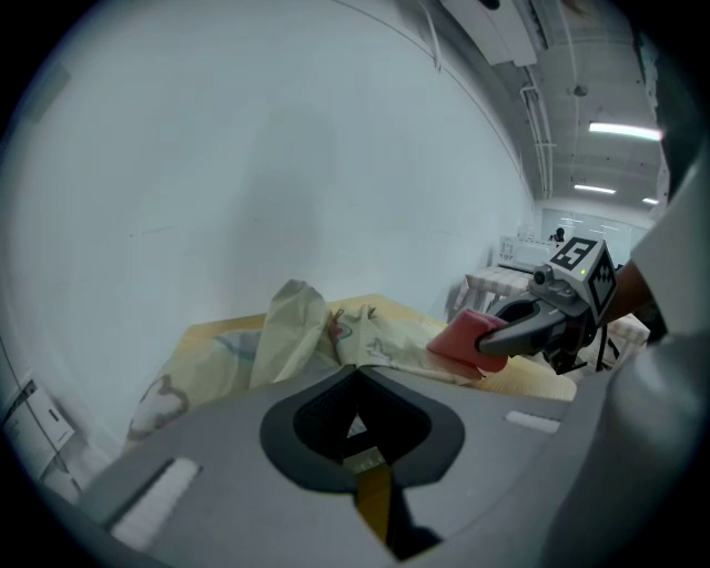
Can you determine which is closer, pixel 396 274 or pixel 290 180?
pixel 290 180

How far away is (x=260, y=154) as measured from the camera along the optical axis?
322mm

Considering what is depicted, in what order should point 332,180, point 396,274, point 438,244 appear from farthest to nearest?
point 438,244 → point 396,274 → point 332,180

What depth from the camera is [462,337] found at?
171 mm

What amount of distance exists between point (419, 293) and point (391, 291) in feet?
0.650

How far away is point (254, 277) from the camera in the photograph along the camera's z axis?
0.395 meters

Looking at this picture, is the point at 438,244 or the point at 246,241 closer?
the point at 246,241

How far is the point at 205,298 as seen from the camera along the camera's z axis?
336mm

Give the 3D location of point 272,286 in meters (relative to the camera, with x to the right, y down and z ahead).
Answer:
(-0.230, 0.013, 0.426)

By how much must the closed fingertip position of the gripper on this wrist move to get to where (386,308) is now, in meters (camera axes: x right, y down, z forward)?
(0.083, 0.030, 0.396)

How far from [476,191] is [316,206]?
110.0 cm

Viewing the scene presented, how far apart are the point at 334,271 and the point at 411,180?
0.471 meters

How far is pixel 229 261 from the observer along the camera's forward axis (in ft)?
1.154

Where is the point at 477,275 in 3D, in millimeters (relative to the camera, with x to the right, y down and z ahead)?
(699, -37, 848)

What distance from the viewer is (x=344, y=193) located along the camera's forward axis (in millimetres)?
466

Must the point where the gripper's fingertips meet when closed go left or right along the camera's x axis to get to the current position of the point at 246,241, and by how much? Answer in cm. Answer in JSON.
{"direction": "left", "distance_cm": 28.1}

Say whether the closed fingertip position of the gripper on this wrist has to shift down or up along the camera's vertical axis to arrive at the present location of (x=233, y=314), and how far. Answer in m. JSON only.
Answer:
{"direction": "down", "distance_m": 0.034}

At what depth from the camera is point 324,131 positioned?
382 mm

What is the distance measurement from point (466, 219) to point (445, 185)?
299 mm

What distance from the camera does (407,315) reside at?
47.1 centimetres

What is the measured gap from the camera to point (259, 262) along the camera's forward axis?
393mm

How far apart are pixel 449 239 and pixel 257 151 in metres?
0.898

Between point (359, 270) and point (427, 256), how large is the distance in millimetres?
372

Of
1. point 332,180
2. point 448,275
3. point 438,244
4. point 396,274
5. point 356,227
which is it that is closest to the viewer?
point 332,180

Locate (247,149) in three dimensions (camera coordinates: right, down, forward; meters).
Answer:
(-0.269, -0.328, 0.303)

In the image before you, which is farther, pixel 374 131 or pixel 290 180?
pixel 374 131

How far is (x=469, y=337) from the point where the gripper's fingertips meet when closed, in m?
0.134
